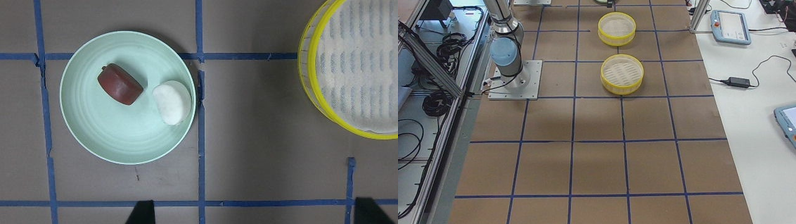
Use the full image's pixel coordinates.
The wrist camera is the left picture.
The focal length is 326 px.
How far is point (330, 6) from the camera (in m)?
0.432
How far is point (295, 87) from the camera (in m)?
0.507
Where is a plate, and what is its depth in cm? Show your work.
Pixel: (105, 125)
Edge pixels: (59, 97), (195, 97)
Apparent size = 195 - 59 = 136 px
Actual size ≈ 19.8 cm
Depth = focal length * actual size / apparent size = 326 * 19.8 / 136 = 47.5 cm
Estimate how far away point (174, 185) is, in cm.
52.8
